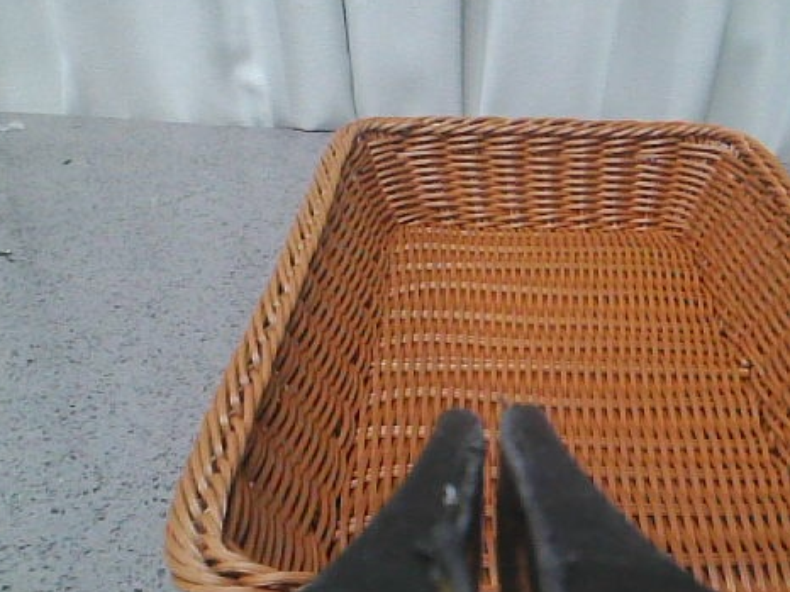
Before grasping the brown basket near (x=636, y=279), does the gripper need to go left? no
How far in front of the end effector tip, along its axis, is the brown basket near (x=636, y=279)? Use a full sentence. Along where the gripper points, the separation between its tips and the brown basket near (x=636, y=279) is 31.5 centimeters.
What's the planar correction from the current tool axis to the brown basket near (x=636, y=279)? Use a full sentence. The in-plane displacement from the gripper axis to the brown basket near (x=636, y=279) amounts to 8.3 centimeters right and 8.8 centimeters down.
